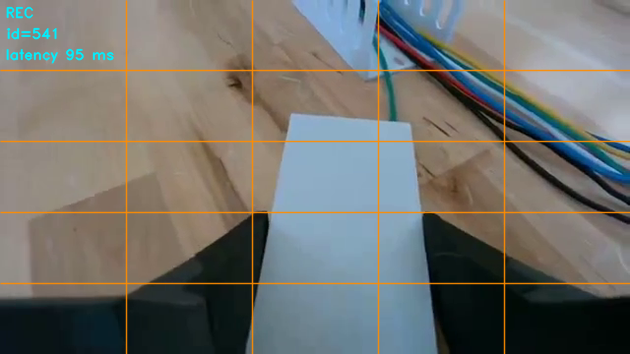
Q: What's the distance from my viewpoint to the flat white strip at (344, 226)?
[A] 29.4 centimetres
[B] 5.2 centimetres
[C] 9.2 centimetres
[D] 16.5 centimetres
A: C
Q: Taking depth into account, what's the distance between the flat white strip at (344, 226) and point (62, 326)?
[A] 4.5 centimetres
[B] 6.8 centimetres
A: B
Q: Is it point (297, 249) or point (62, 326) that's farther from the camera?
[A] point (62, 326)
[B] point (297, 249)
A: B
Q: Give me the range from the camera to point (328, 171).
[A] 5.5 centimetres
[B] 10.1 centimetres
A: B
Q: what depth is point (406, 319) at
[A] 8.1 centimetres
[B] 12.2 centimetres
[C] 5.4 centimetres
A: A
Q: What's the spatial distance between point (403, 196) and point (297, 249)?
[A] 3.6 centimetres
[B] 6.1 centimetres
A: A
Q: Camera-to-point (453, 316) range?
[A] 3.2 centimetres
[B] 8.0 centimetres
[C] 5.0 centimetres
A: B
